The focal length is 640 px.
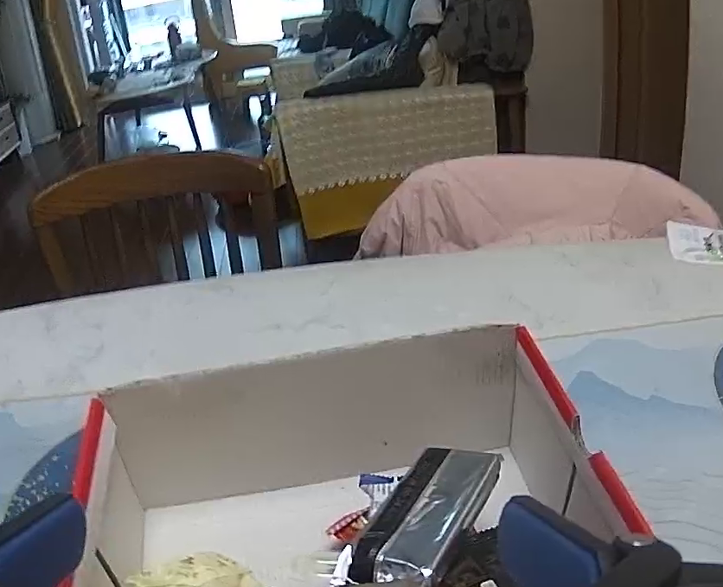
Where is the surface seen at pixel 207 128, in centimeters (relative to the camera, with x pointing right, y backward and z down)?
(-97.8, -401.3, -108.3)

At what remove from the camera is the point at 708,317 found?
0.586 metres

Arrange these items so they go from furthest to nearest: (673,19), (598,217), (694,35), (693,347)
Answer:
(673,19) → (694,35) → (598,217) → (693,347)

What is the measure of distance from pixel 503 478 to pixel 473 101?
1.737 meters

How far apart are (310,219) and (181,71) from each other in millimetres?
2051

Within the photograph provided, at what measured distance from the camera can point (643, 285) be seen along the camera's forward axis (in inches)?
25.50

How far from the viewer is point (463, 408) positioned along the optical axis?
43.8 centimetres

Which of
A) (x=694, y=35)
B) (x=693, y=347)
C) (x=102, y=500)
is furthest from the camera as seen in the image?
(x=694, y=35)

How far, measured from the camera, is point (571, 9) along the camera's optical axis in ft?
6.468

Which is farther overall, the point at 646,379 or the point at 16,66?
the point at 16,66

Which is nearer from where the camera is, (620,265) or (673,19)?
(620,265)

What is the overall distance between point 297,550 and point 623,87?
219.1 cm

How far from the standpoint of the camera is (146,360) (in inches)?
23.63

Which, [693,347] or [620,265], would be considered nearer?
[693,347]

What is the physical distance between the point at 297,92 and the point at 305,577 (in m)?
2.453

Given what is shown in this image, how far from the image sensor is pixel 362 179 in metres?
2.071

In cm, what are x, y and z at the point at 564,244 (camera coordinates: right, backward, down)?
(24.0, -73.8, -6.1)

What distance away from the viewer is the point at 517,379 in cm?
42.6

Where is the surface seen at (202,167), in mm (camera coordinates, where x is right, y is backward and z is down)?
(-268, -1071, -219)

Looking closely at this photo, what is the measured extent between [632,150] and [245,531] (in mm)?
2260

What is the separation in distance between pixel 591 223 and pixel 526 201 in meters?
0.095

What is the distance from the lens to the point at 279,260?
1.137m

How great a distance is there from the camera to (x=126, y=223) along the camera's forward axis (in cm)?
118.7
